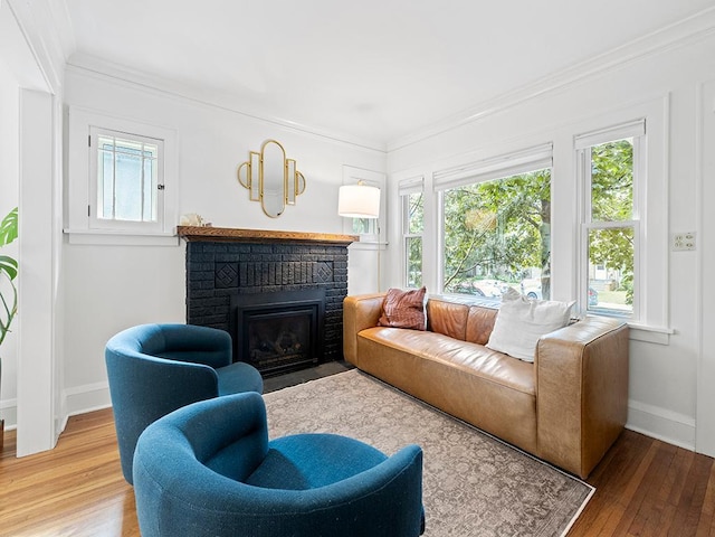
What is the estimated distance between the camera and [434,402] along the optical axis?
2430 millimetres

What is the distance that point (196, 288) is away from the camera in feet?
9.13

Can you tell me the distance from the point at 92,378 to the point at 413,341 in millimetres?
2455

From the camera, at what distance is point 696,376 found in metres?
2.02

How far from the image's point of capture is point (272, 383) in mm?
2996

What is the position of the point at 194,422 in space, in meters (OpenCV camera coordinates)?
(-0.45, 0.43, 0.94)

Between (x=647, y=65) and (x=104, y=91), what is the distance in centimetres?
377

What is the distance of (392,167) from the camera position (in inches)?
164

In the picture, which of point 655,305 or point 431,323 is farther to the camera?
point 431,323

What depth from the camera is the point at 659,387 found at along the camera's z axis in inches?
84.7

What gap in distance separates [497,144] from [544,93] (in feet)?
1.65

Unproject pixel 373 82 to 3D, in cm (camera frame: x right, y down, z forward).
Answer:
(13, -150, 271)

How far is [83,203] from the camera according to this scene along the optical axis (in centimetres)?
244

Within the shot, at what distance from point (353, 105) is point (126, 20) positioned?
68.7 inches

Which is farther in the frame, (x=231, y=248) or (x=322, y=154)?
(x=322, y=154)

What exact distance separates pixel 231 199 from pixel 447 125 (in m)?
2.25

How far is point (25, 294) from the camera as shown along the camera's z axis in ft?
6.40

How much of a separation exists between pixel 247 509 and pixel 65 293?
103 inches

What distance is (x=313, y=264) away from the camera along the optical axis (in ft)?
11.4

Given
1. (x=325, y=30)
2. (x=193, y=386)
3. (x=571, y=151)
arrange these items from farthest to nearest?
(x=571, y=151) > (x=325, y=30) > (x=193, y=386)

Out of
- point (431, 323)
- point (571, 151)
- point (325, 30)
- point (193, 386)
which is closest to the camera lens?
point (193, 386)

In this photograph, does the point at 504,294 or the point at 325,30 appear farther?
the point at 504,294

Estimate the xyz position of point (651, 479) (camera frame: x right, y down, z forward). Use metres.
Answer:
(1.52, 1.09, 1.74)
